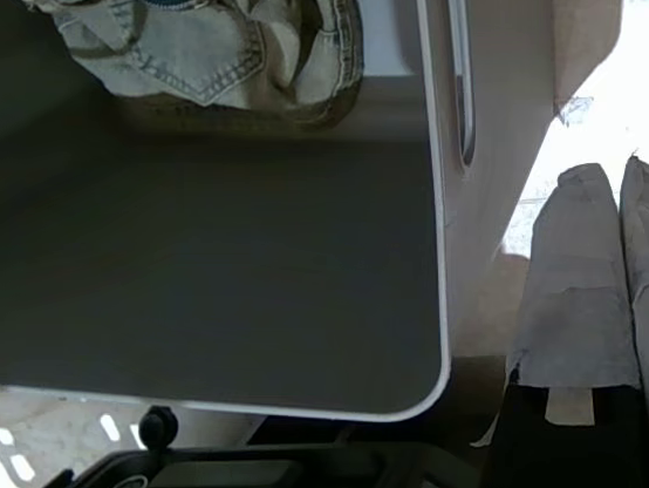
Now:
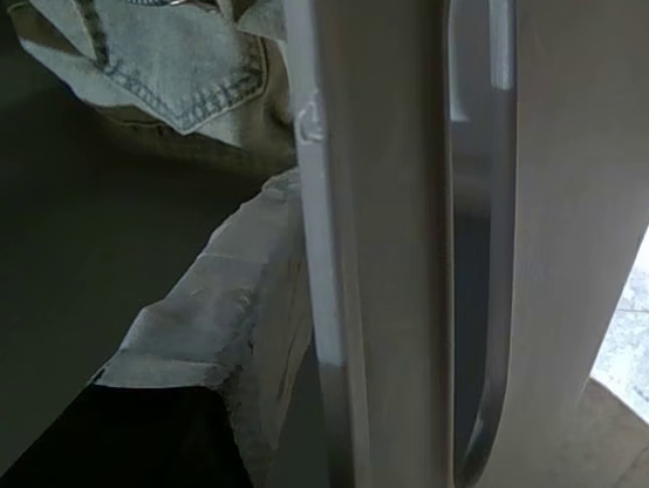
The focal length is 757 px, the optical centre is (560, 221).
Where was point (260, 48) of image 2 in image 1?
[259, 34]
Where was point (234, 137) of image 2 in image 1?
[244, 102]
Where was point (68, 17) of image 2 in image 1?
[108, 28]
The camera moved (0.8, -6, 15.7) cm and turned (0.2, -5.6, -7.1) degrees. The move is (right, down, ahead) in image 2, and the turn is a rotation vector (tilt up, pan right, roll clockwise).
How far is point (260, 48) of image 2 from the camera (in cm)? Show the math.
Match in image 1: (259, 34)
Lens distortion: small
Corrected for the turn = (259, 34) rotated by (-0.2, 5.6, 7.1) degrees = (366, 13)
Disparity in x = 366 - 260 = 106 px
Pixels from centre = 366 - 560 = -194 px
Depth = (focal length * move right - pixels from centre * move ahead) / disparity = (757 * 0.8 - (-194) * 15.7) / 106 = (605.6 - (-3045.8)) / 106 = 3651.4 / 106 = 34.4 cm
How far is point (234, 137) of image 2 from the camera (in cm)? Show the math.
Match in image 1: (244, 102)
Lens distortion: small
Corrected for the turn = (244, 102) rotated by (-0.2, 5.6, 7.1) degrees = (344, 76)
Disparity in x = 344 - 234 = 110 px
Pixels from centre = 344 - 560 = -216 px
Depth = (focal length * move right - pixels from centre * move ahead) / disparity = (757 * 0.8 - (-216) * 15.7) / 110 = (605.6 - (-3391.2)) / 110 = 3996.8 / 110 = 36.3 cm
